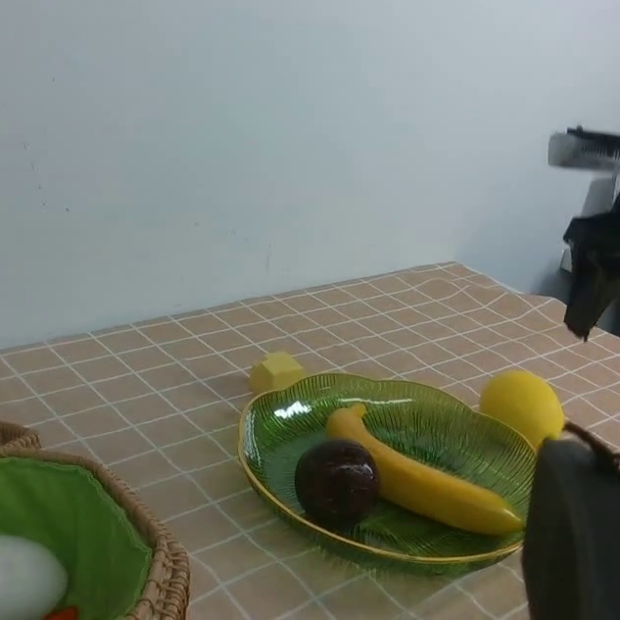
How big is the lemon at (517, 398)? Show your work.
Physical size ~ 7.3 cm
Edge pixels: (490, 380), (561, 428)
Size in pixels = sqrt((561 - 490)**2 + (428 - 380)**2) = 86 px
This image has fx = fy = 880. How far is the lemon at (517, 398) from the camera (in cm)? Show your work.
Distance from the camera = focal length * physical size / size in pixels = 880 * 7.3 / 86 = 74.7 cm
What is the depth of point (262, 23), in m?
0.952
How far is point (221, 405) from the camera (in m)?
0.836
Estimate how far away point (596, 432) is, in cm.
89.2
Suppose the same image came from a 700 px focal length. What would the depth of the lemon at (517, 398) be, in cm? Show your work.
Distance from the camera = focal length * physical size / size in pixels = 700 * 7.3 / 86 = 59.4 cm
